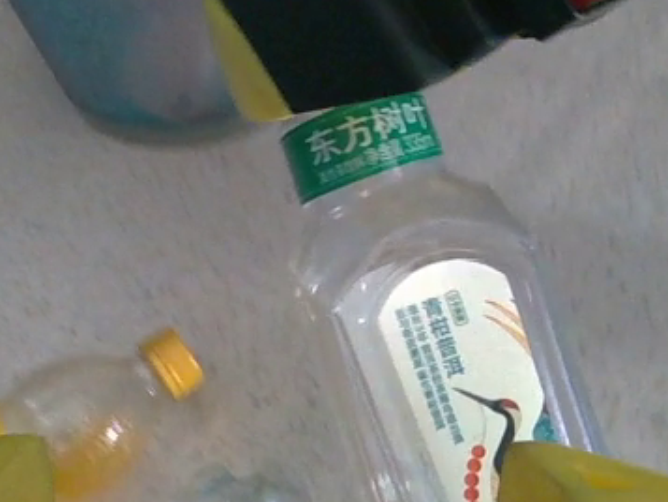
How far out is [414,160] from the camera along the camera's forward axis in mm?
179

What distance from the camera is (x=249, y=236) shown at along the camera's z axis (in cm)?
41.2

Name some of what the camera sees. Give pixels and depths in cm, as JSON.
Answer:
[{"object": "crane label", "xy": [429, 308], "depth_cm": 17.0}]

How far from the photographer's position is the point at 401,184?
0.580 feet

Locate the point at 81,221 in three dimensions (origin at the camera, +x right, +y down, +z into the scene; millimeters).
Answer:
(-154, -18, 433)

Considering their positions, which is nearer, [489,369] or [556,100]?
[489,369]

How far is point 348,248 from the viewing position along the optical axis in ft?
0.58

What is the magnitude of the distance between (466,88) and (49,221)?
27.3cm

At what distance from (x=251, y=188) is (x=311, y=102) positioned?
0.928 feet

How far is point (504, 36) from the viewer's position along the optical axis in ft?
0.45

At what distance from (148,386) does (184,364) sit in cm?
1.9

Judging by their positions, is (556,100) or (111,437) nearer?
(111,437)

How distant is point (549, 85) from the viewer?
45.5cm

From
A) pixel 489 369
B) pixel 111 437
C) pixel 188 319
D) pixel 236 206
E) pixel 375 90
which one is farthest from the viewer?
pixel 236 206

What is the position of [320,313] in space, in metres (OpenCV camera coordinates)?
(-0.004, 0.015, 0.181)

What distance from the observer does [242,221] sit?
419 mm

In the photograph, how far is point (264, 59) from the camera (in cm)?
15.6

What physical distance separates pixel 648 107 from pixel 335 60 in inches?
13.51
